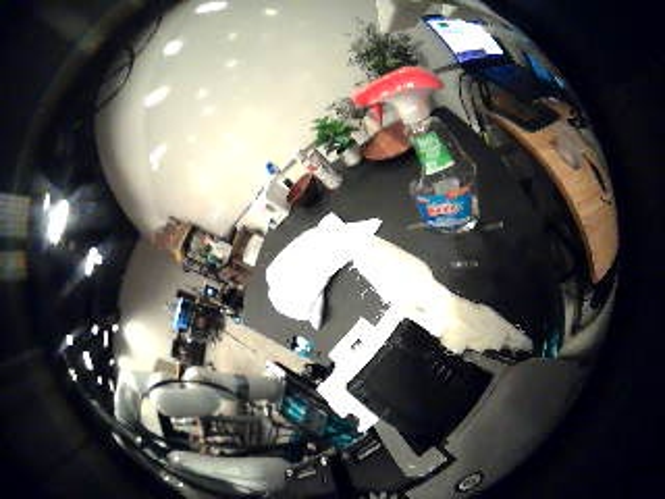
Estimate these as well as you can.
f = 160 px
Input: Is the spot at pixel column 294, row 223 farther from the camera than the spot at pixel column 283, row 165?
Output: No
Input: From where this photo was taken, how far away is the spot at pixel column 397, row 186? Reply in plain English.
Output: 0.406 m or so.
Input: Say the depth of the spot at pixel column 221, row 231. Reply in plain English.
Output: Around 1.837 m.
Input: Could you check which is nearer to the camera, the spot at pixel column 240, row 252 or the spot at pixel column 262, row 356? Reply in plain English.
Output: The nearer one is the spot at pixel column 240, row 252.
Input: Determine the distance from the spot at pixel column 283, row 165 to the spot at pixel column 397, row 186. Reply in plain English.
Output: approx 0.806 m
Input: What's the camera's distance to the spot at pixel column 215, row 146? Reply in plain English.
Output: Roughly 0.802 m from the viewpoint.
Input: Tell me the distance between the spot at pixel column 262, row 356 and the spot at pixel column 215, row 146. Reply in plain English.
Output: Estimated: 2.260 m.
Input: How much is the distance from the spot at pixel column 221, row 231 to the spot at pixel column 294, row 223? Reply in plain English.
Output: Looks like 1.674 m.
